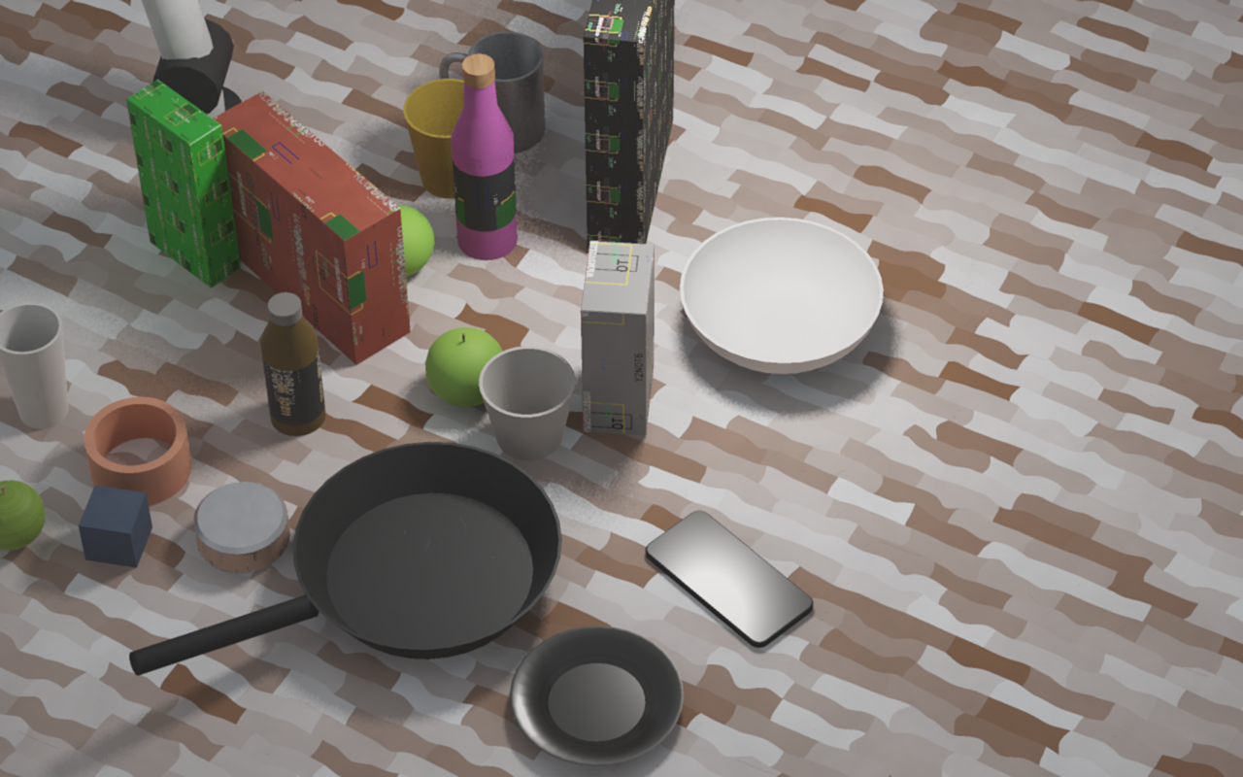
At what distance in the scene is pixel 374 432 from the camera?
288.4 centimetres

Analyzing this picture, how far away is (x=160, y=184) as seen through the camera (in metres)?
2.963

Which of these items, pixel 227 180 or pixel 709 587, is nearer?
pixel 709 587

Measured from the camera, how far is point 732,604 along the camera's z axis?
2733 millimetres

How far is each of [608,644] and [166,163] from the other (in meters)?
0.651

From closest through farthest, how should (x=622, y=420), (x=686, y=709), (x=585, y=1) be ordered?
1. (x=686, y=709)
2. (x=622, y=420)
3. (x=585, y=1)

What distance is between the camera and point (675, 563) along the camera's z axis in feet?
9.072

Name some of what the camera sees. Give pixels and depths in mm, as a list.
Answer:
- can (242, 526): 2762 mm

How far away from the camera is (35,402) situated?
9.373 ft

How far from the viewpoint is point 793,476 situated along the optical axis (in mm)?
2845

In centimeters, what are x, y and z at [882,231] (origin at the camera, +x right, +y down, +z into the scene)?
(26.0, -15.6, 306.2)

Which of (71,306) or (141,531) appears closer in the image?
(141,531)

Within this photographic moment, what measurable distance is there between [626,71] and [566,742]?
2.105 feet

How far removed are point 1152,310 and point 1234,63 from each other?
0.381 meters

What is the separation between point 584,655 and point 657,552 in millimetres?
134

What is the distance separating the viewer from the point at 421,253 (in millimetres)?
2988

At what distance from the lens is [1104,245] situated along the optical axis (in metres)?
3.047

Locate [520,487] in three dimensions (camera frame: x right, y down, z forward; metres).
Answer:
(-0.091, 0.090, 2.794)
